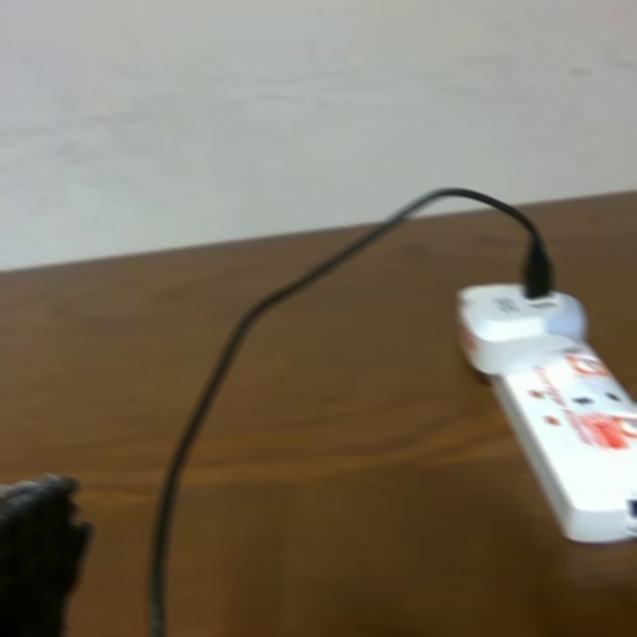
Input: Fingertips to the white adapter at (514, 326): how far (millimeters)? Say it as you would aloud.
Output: Two hundred seventy-three millimetres.
